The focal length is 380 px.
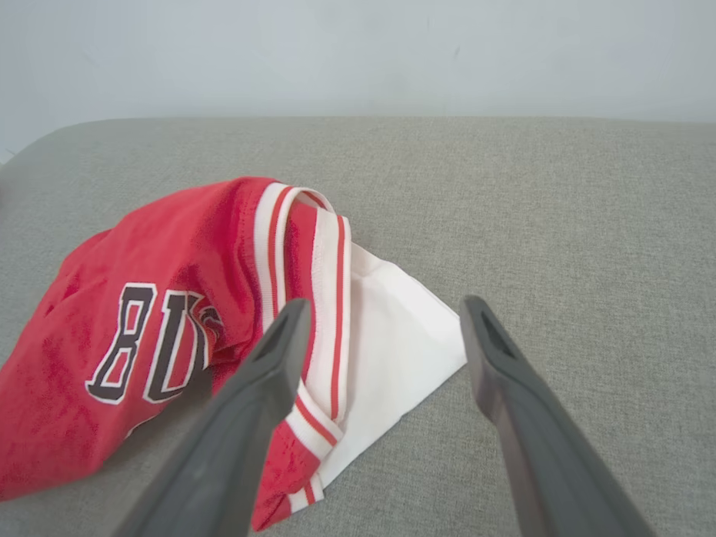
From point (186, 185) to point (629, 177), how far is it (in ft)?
1.242

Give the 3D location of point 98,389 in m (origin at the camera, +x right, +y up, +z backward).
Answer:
(-0.131, -0.062, -0.197)

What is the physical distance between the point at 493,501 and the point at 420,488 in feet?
0.118

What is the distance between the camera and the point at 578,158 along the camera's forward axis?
0.294m

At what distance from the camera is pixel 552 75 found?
1.453 ft

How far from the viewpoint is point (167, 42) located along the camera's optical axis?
0.582 m

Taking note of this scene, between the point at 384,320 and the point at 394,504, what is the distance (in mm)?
102

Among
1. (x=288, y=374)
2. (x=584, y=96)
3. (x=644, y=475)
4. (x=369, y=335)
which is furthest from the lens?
(x=584, y=96)

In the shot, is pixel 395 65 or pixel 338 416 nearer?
pixel 338 416

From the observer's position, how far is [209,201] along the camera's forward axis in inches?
8.09

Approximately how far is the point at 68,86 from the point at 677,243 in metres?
0.905

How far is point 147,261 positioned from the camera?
204 mm

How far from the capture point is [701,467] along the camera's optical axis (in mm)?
150

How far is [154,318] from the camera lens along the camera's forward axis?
7.49 inches

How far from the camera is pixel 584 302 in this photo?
0.698ft

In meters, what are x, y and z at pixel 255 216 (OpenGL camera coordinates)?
(-0.054, 0.028, -0.212)

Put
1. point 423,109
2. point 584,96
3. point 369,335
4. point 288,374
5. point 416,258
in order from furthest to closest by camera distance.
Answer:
1. point 423,109
2. point 584,96
3. point 416,258
4. point 369,335
5. point 288,374

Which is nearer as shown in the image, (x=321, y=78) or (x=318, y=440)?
(x=318, y=440)

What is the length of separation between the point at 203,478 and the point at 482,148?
32.8 centimetres

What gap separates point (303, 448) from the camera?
183mm

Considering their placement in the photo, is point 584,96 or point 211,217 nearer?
point 211,217

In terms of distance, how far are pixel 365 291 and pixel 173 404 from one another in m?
0.138

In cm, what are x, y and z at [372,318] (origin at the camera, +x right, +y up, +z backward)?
(0.9, -3.2, -23.5)
